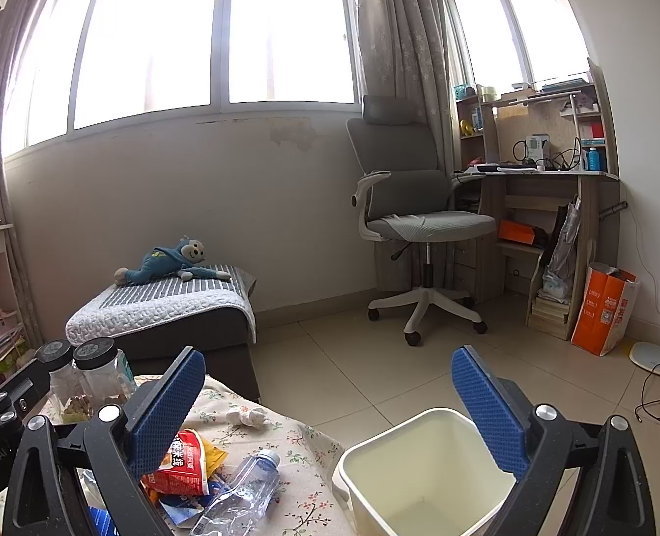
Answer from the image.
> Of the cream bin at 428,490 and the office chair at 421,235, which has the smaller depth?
cream bin
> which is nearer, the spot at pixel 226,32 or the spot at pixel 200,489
spot at pixel 200,489
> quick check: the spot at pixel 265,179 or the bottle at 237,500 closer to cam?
bottle at 237,500
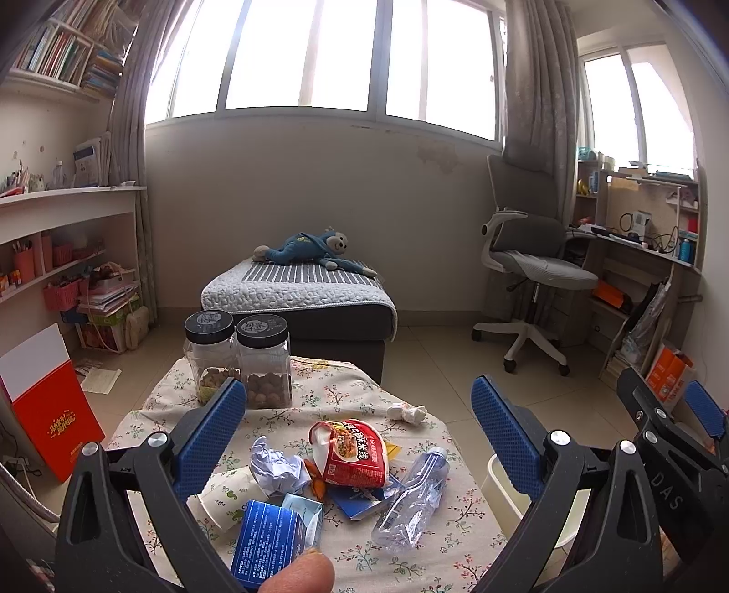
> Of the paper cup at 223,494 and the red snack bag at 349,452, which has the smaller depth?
paper cup
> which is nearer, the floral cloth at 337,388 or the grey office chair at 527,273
floral cloth
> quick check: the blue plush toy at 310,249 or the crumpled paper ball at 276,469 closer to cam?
crumpled paper ball
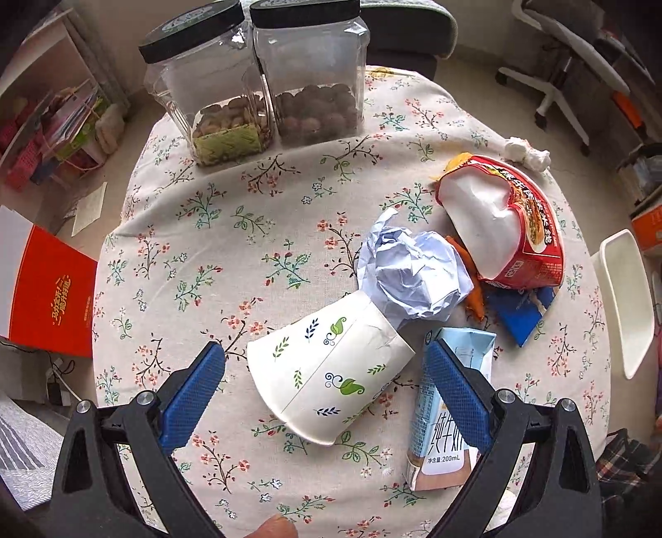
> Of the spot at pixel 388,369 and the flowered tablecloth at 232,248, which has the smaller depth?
spot at pixel 388,369
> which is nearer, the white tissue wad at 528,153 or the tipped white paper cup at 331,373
tipped white paper cup
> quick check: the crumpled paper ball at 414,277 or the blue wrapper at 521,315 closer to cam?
crumpled paper ball
